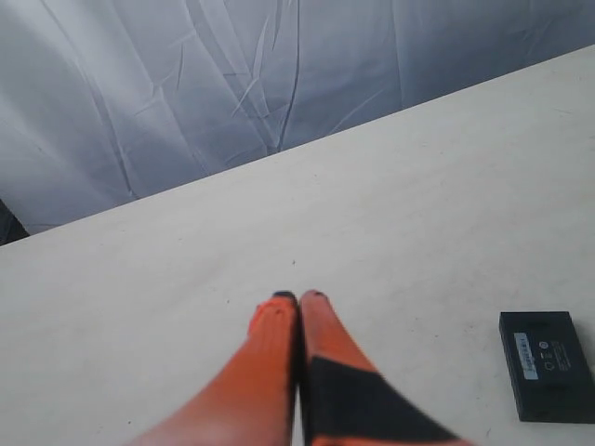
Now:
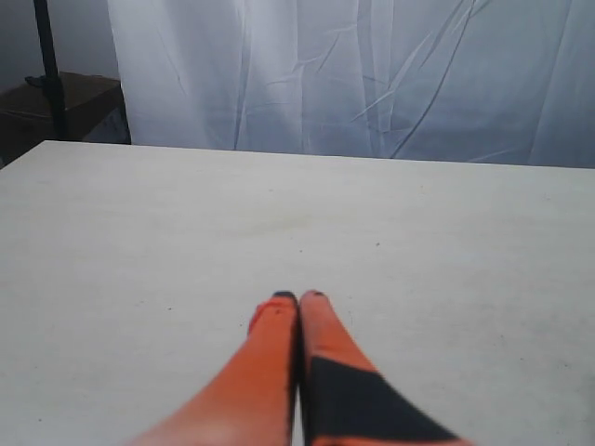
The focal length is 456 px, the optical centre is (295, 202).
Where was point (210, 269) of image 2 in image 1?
[152, 360]
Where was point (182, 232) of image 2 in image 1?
[112, 327]
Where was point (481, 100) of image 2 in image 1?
[340, 57]
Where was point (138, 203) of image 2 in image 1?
[57, 309]
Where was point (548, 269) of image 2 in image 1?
[438, 228]
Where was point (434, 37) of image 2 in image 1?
[274, 16]
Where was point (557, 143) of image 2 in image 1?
[419, 70]
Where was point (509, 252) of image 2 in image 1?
[403, 222]
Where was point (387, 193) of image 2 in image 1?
[286, 197]
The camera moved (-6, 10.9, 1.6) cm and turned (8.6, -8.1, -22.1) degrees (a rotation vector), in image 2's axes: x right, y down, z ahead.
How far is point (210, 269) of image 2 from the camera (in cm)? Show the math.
In image 1: (152, 360)
Lens distortion: small
Corrected for the turn = (152, 360) rotated by (-8.6, 8.1, 22.1) degrees = (151, 375)
Parallax in y = 375 − 269 = 106 px
Pixels from centre = 375 − 202 = 173 px
Depth = (focal length × move down − pixels from centre × move ahead) / parallax = (456 × 10.9 − 173 × 1.6) / 106 = (4970.4 − 276.8) / 106 = 4693.6 / 106 = 44.3 cm
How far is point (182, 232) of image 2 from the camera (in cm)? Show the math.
In image 1: (112, 327)
Lens distortion: small
Corrected for the turn = (112, 327) rotated by (-8.6, 8.1, 22.1) degrees = (131, 327)
Parallax in y = 327 − 232 = 95 px
Pixels from centre = 327 − 202 = 125 px
Depth = (focal length × move down − pixels from centre × move ahead) / parallax = (456 × 10.9 − 125 × 1.6) / 95 = (4970.4 − 200) / 95 = 4770.4 / 95 = 50.2 cm
